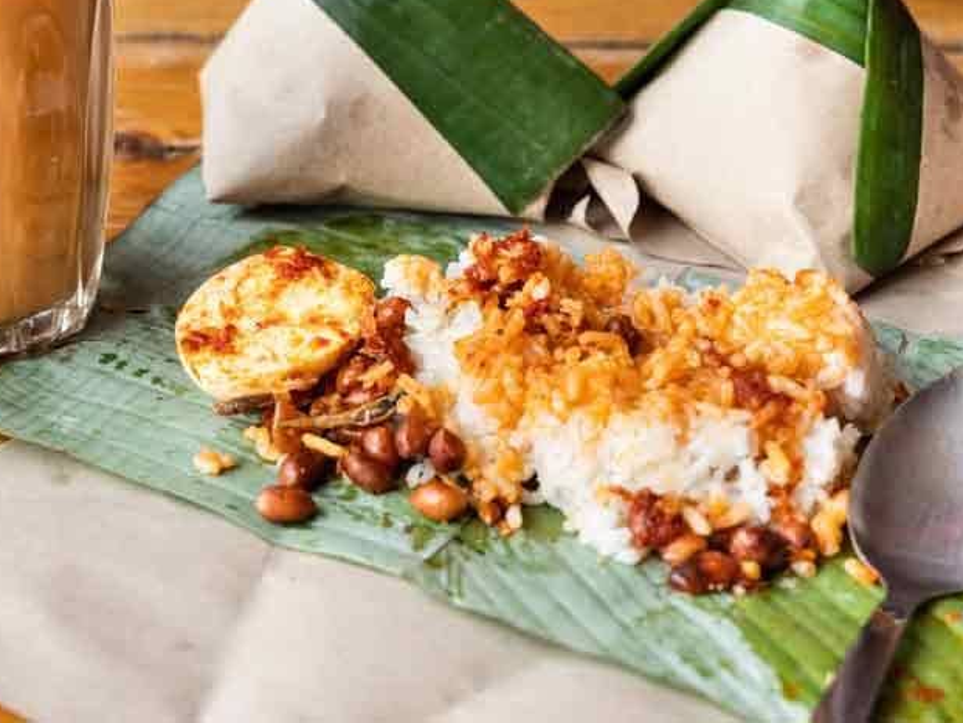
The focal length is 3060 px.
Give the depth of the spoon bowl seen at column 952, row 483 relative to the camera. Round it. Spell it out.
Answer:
Sixty-five centimetres
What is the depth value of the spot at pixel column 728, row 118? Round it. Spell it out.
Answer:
Seventy-seven centimetres
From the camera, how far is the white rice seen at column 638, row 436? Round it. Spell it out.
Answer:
Sixty-four centimetres
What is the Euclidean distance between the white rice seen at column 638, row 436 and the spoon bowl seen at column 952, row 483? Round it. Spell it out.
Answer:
Seven centimetres
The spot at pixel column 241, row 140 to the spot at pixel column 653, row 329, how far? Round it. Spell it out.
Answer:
Fourteen centimetres
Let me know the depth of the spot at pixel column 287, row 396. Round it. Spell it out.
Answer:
Sixty-eight centimetres
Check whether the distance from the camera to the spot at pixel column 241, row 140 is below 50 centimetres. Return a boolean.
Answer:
False
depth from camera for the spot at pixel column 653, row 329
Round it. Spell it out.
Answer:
Sixty-eight centimetres
